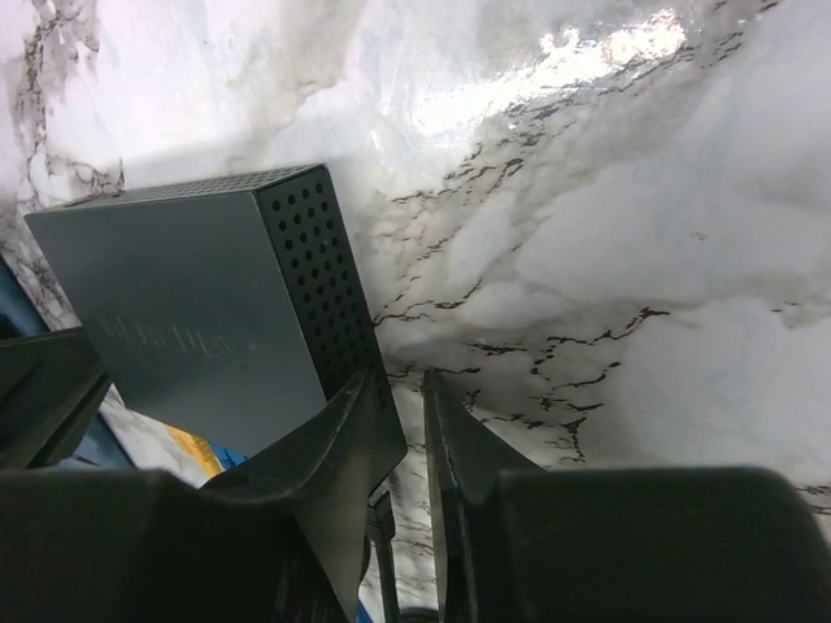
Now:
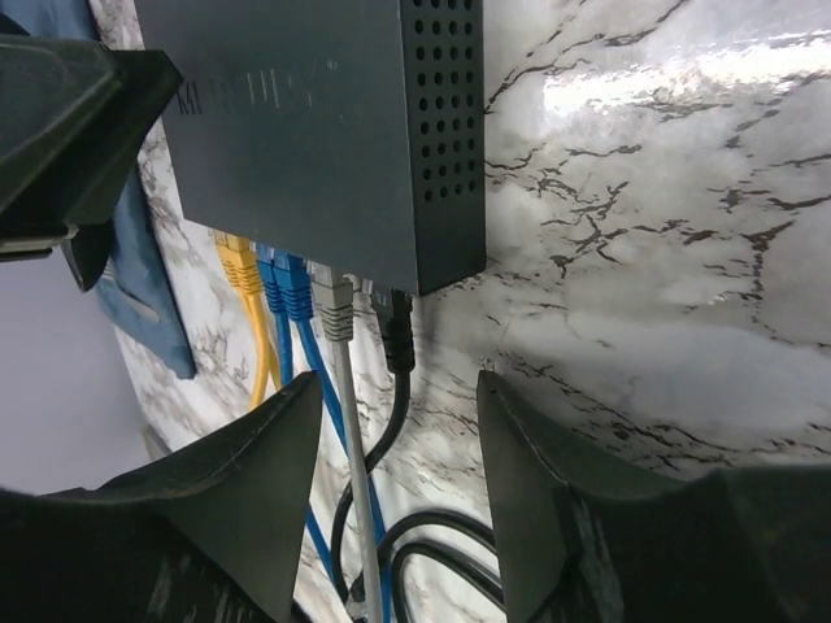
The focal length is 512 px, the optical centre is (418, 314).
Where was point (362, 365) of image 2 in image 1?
hidden
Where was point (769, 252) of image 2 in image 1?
[578, 434]
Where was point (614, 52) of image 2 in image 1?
[443, 312]
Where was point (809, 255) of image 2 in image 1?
[601, 436]
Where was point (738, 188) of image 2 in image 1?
[547, 397]
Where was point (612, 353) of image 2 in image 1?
hidden
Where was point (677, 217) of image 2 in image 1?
[517, 412]
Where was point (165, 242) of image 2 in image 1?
[108, 411]
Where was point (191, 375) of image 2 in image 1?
hidden
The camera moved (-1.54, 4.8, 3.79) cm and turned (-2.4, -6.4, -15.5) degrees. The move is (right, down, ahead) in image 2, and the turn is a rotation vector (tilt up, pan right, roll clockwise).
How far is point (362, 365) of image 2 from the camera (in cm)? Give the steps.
Same point in image 1: hidden, so can't triangulate
Depth by eye ≈ 20.4 cm
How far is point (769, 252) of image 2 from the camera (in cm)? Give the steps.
Same point in image 1: (578, 434)
Lens distortion: small
Corrected for the turn = (578, 434) rotated by (2.4, 6.4, 15.5) degrees = (604, 463)
Parallax in y = 463 - 252 = 211 px
Pixels from centre = 463 - 314 = 149 px
Depth = (focal length * move down - pixels from centre * move ahead) / parallax = (512 * 4.8 - 149 * 3.79) / 211 = (2457.6 - 564.71) / 211 = 1892.89 / 211 = 9.0 cm
